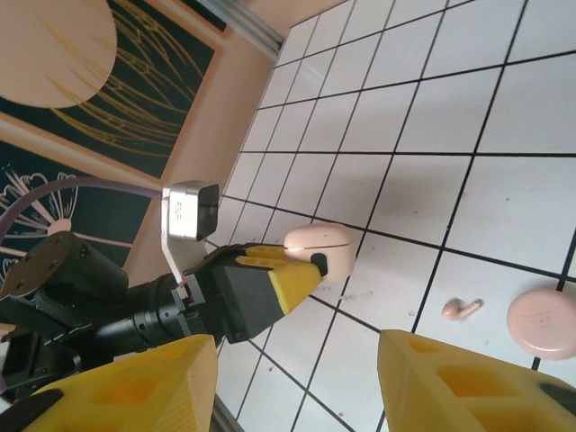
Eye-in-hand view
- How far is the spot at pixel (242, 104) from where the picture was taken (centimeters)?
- 82.7 centimeters.
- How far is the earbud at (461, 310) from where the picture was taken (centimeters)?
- 31.1 centimeters.
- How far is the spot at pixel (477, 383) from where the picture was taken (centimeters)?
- 6.9 centimeters.
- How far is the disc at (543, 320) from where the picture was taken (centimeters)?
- 24.9 centimeters.
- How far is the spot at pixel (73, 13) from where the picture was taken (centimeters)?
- 62.5 centimeters.
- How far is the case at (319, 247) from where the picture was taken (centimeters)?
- 25.9 centimeters.
